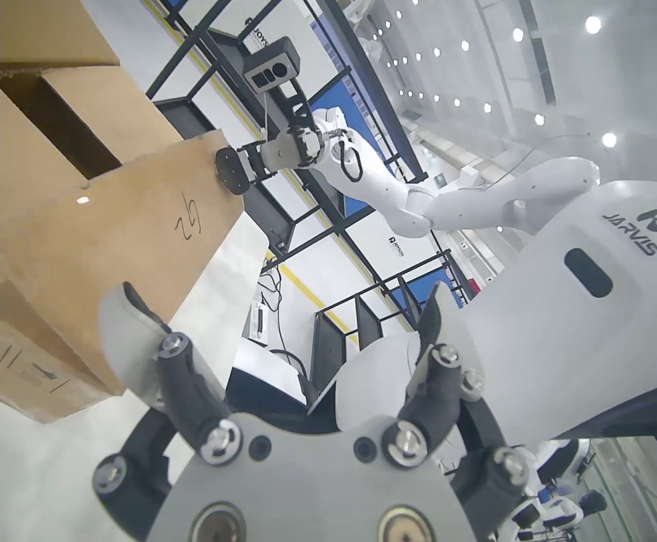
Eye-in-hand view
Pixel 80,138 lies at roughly 0.7 feet from the camera.
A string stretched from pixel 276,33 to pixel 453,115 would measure 15.3 feet.
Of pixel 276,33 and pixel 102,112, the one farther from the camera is pixel 276,33.
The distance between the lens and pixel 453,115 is 16.8 feet.
